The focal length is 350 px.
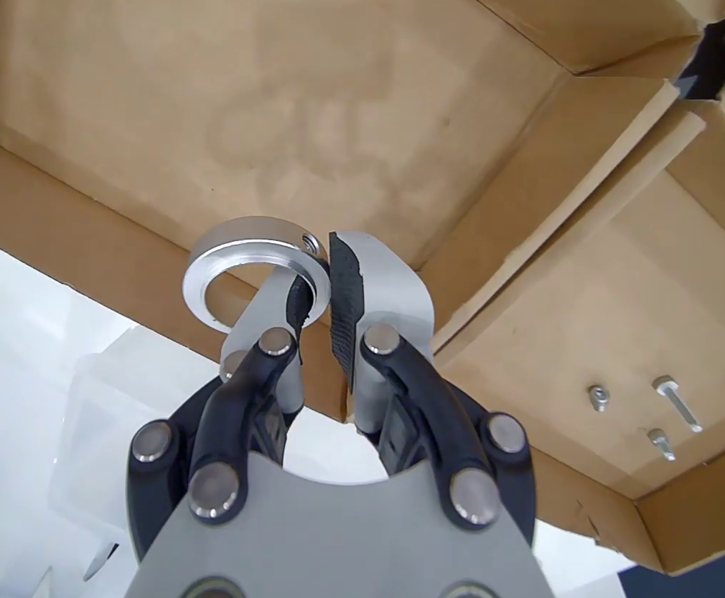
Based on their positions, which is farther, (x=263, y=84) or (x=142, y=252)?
(x=142, y=252)

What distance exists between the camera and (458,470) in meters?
0.064

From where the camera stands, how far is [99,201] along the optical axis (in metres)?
0.201

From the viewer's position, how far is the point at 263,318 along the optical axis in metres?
0.100

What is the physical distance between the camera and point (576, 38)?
0.128m

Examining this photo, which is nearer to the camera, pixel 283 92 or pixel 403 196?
pixel 283 92

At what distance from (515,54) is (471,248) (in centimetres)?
9.4

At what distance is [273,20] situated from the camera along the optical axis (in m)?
0.145

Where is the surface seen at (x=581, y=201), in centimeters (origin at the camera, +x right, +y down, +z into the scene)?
(8.0, -3.6, 12.5)

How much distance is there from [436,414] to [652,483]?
0.380 metres

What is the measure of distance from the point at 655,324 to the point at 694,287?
3.3 cm

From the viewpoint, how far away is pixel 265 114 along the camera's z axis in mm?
169

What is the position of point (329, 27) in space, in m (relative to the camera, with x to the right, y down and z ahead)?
(-0.017, -0.128, 0.146)

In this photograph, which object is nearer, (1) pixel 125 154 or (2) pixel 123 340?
(2) pixel 123 340

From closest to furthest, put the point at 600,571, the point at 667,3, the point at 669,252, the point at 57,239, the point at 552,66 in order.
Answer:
1. the point at 667,3
2. the point at 552,66
3. the point at 57,239
4. the point at 669,252
5. the point at 600,571

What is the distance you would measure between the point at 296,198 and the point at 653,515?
1.356 feet

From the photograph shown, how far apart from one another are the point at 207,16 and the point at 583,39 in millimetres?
171

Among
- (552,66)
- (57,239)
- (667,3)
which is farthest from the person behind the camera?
(57,239)

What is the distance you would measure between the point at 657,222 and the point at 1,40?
380 mm

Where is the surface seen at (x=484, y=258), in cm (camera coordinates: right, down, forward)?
(5.3, -1.8, 15.5)

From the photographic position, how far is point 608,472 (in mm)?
318

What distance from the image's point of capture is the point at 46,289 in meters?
0.254

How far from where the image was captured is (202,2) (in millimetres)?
142
